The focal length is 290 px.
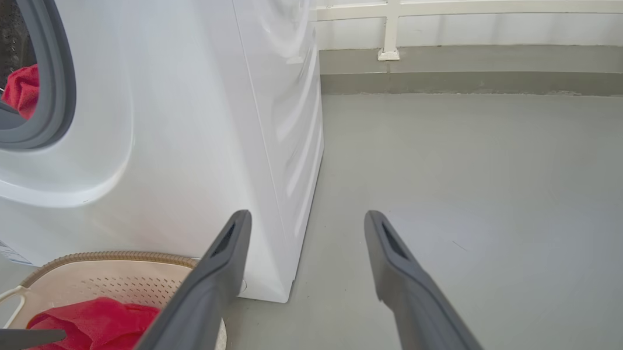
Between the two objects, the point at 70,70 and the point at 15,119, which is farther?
the point at 15,119

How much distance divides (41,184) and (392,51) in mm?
907

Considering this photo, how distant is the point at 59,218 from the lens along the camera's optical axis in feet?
1.124

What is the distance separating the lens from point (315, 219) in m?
0.543

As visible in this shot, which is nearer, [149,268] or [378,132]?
[149,268]

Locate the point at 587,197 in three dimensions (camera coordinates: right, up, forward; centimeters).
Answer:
(50.7, -4.1, 52.6)

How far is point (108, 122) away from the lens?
0.245m

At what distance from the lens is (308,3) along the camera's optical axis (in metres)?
0.418

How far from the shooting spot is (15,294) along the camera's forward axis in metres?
0.329

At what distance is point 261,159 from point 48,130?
0.221 m

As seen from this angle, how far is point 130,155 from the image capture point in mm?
245

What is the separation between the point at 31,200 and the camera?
332 millimetres

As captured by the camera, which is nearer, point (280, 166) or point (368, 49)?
point (280, 166)

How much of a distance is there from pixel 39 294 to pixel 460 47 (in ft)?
3.862

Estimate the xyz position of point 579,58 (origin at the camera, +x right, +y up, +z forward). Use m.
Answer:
(0.766, 0.332, 0.805)

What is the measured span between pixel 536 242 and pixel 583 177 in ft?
0.702

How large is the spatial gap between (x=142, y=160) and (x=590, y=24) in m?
1.264

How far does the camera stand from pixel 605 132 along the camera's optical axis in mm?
651

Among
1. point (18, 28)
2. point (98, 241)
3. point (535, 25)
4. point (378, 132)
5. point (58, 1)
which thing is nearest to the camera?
point (58, 1)

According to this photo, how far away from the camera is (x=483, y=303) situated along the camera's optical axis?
1.349 feet

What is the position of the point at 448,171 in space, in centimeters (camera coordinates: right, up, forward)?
(28.7, 0.8, 61.0)

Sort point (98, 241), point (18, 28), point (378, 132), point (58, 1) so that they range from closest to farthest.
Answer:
point (58, 1) < point (98, 241) < point (18, 28) < point (378, 132)

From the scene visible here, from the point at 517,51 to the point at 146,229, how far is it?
3.557ft
